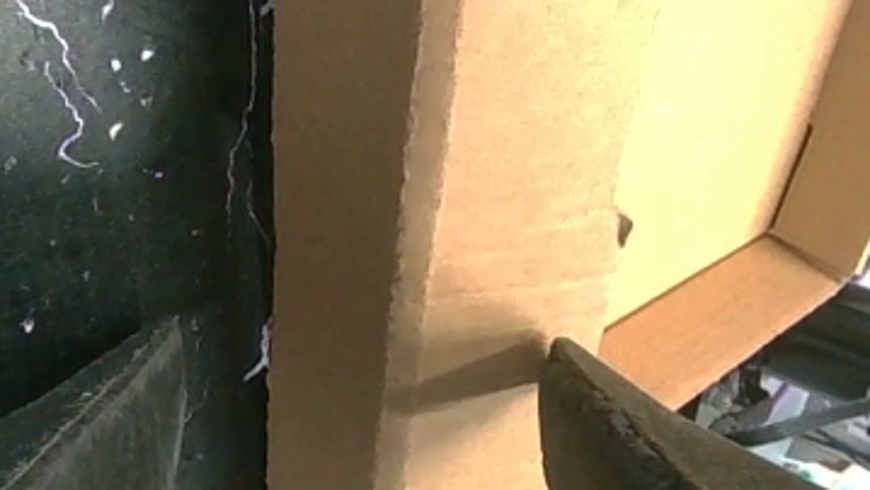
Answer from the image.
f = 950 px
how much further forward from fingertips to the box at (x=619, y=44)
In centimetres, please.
1.7 cm
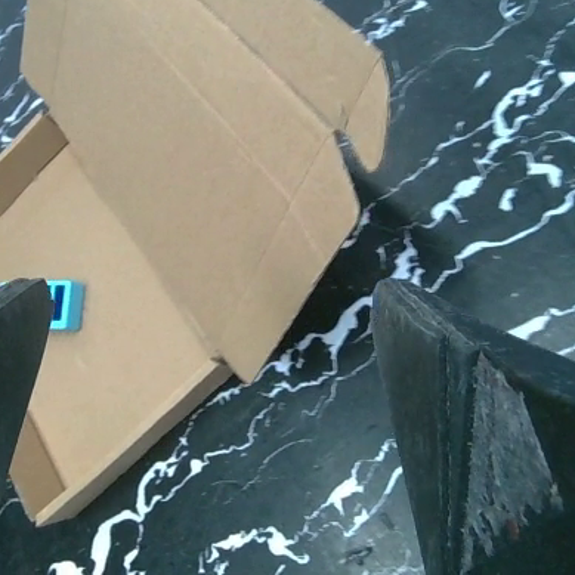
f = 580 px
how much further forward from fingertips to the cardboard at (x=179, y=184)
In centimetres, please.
10.6 cm
